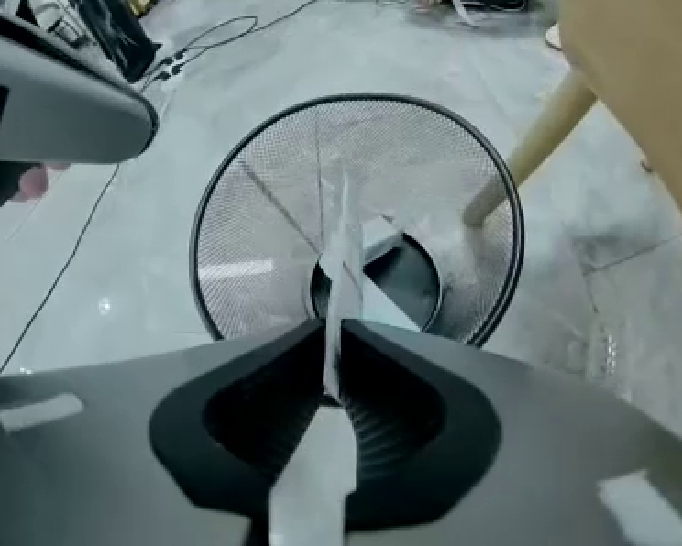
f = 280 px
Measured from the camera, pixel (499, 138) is 45 centimeters away.
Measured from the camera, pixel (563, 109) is 17 centimeters away.
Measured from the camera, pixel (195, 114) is 66 centimeters away.
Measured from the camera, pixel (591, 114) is 41 centimeters away.
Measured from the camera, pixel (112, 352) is 51 centimeters away.
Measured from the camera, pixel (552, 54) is 46 centimeters away.
